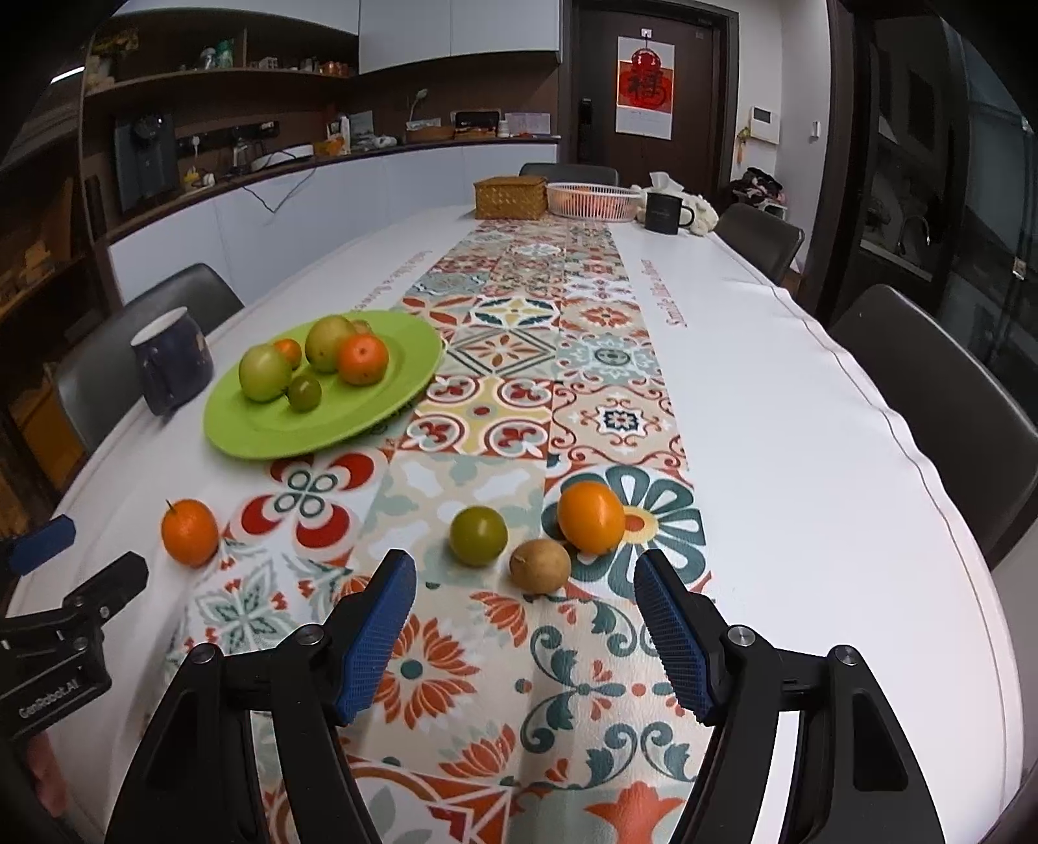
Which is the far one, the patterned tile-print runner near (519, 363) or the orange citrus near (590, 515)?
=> The patterned tile-print runner
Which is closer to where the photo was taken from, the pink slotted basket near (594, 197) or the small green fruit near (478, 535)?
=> The small green fruit
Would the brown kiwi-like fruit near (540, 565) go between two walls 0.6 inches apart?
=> No
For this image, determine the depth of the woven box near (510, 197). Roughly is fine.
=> 82 centimeters
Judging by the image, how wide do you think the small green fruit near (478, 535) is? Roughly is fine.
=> 3 centimeters
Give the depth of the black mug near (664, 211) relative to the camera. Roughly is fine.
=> 77 centimeters
